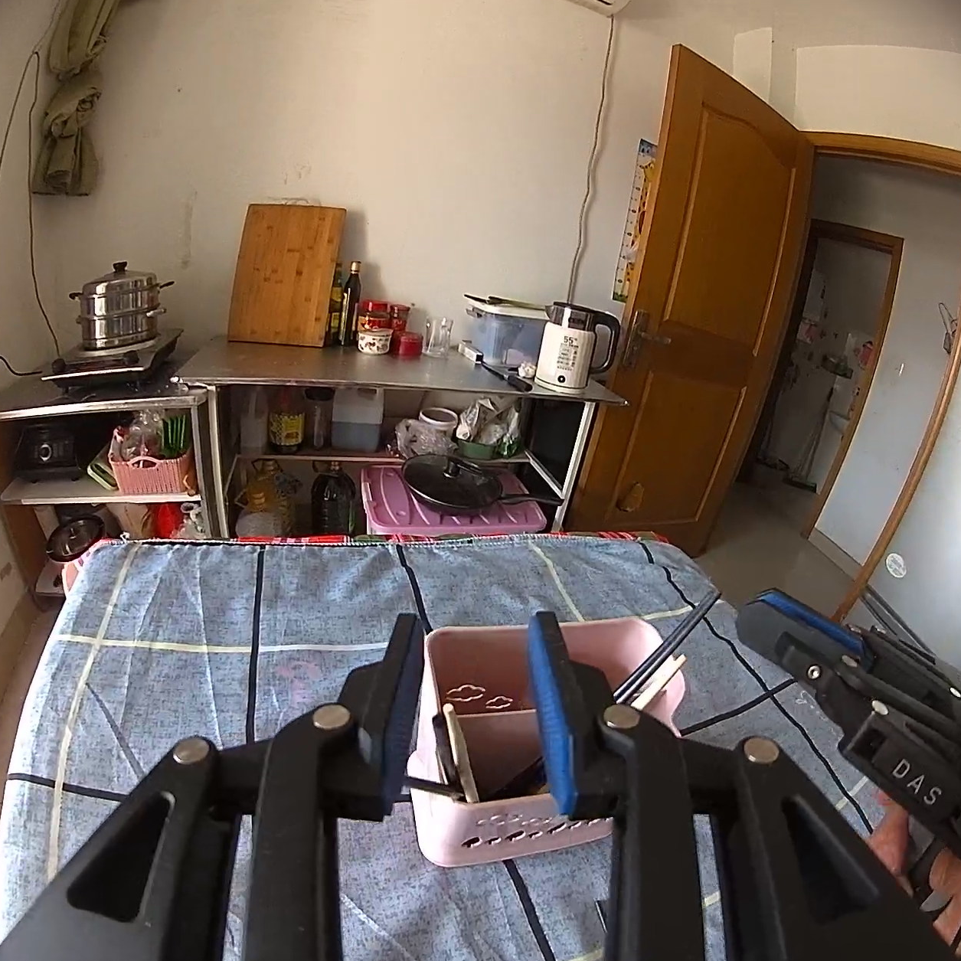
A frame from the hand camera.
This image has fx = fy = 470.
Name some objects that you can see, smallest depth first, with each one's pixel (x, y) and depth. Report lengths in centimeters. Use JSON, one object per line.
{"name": "pink storage box", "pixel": [483, 671], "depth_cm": 27.2}
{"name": "pink plastic basket", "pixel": [144, 475], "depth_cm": 95.6}
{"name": "wooden cutting board", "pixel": [287, 258], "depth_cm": 117.8}
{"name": "white electric kettle", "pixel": [564, 363], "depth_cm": 119.7}
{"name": "clear plastic container", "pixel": [253, 420], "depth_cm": 129.3}
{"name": "dark glass bottle", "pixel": [351, 290], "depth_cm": 129.4}
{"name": "brown wooden door", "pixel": [707, 305], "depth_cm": 133.2}
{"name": "black frying pan", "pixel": [445, 485], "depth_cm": 134.5}
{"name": "clear plastic container", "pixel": [510, 336], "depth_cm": 134.7}
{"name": "pink storage box", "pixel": [390, 507], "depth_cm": 135.5}
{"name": "clear plastic container", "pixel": [318, 400], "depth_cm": 137.4}
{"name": "clear plastic container", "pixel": [358, 413], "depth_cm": 141.1}
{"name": "dark glass bottle", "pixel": [334, 495], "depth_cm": 153.2}

